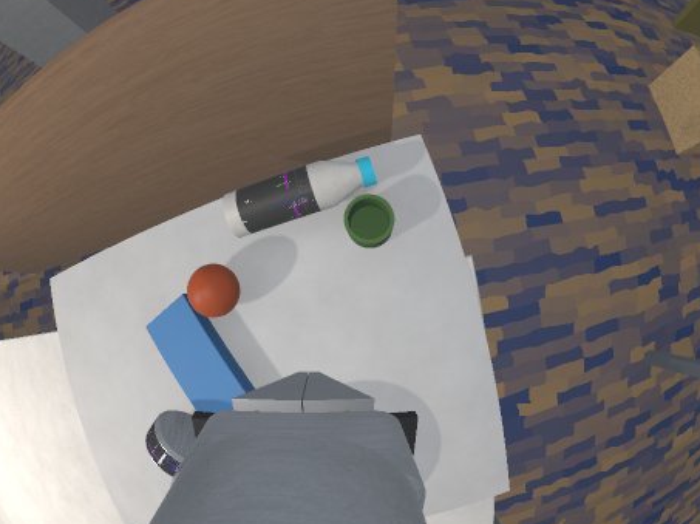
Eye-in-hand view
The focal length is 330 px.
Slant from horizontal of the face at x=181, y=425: 90°
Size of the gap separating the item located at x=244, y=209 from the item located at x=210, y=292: 1.3 inches
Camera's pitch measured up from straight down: 7°
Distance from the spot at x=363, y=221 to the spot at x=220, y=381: 8.9 inches
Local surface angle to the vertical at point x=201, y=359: 90°
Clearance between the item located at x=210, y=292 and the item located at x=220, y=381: 0.3 inches
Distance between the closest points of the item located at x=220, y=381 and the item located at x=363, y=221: 7.2 inches
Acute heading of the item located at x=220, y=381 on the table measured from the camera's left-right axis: 53°
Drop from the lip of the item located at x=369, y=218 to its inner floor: 1.2 inches
